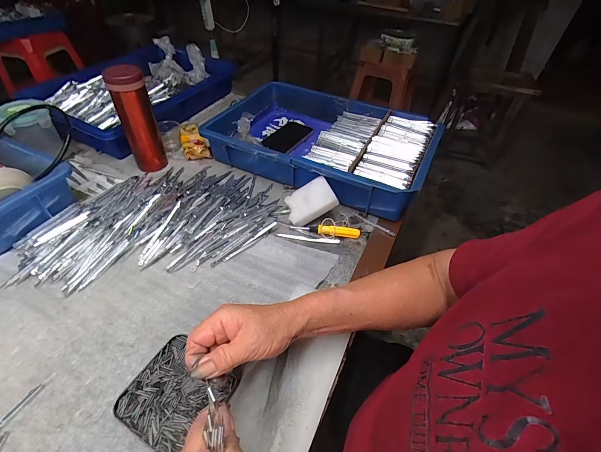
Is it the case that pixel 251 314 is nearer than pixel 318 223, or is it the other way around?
pixel 251 314

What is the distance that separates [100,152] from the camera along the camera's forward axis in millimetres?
623

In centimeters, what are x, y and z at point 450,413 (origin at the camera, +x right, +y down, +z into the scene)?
(10.8, 13.5, 22.2)

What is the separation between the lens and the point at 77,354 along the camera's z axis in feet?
1.186

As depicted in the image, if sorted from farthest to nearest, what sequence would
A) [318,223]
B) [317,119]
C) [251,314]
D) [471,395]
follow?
[317,119] > [318,223] > [251,314] > [471,395]

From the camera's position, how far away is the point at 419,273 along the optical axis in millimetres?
341

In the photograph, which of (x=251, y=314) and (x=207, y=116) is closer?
(x=251, y=314)

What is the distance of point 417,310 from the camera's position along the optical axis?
1.097 ft

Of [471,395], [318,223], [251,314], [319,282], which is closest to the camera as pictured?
[471,395]

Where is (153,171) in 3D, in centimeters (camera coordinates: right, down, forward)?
(-29.6, -11.0, 61.3)

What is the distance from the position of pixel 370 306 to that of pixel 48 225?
493mm

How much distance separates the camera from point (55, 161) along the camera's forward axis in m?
0.488

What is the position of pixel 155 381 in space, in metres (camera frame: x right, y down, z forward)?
(-0.161, 0.172, 0.339)

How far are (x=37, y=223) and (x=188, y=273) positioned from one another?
10.66 inches

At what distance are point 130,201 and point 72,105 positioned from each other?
0.310 m

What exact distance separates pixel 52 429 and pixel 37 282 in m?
0.203

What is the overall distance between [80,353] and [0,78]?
195.2 cm

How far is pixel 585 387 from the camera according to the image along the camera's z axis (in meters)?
0.156

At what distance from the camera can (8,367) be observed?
347 mm

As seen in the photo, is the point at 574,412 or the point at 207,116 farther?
the point at 207,116

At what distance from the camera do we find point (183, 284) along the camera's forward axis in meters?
0.434

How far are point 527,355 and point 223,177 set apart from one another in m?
0.540

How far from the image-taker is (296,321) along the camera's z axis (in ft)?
0.981
